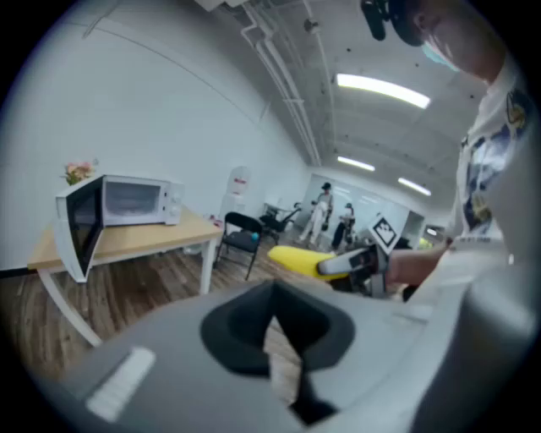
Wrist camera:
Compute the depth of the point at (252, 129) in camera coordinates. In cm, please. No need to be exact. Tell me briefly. Seen from the camera, the point at (252, 129) lies at a depth of 202 centimeters.
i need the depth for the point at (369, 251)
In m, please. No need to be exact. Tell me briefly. Looking through the camera, the point at (369, 251) is about 0.19 meters away.
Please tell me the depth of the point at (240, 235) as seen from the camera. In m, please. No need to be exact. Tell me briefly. The depth of the point at (240, 235) is 1.67 meters.
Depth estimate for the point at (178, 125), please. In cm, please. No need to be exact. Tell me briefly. Looking through the camera, the point at (178, 125) is about 101 centimeters away.
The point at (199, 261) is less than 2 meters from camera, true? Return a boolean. True
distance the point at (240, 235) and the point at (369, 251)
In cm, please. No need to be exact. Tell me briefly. The real-world distance between the point at (240, 235) and the point at (369, 251) is approximately 160 centimeters.
